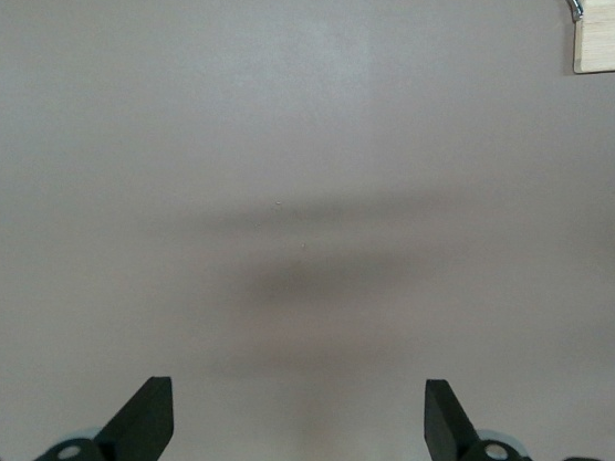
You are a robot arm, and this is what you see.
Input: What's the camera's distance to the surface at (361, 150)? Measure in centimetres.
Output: about 53.9 centimetres
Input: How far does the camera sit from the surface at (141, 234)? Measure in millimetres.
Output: about 576 millimetres
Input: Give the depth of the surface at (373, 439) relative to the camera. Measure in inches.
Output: about 25.9 inches
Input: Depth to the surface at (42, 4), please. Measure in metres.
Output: about 0.503 metres
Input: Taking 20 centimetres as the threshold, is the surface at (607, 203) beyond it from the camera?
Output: yes
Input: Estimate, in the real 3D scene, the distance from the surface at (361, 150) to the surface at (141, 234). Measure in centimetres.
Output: about 30.9 centimetres
